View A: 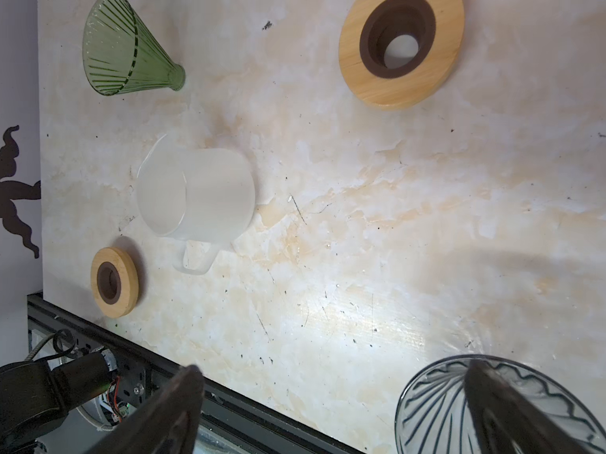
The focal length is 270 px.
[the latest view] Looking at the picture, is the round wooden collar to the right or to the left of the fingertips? Right.
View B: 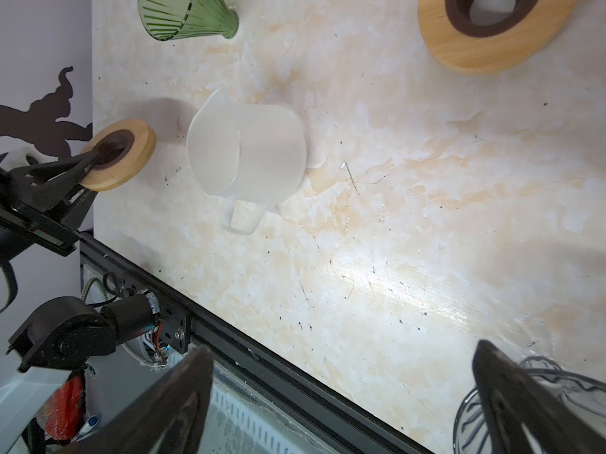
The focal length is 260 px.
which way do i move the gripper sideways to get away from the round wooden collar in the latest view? Right.
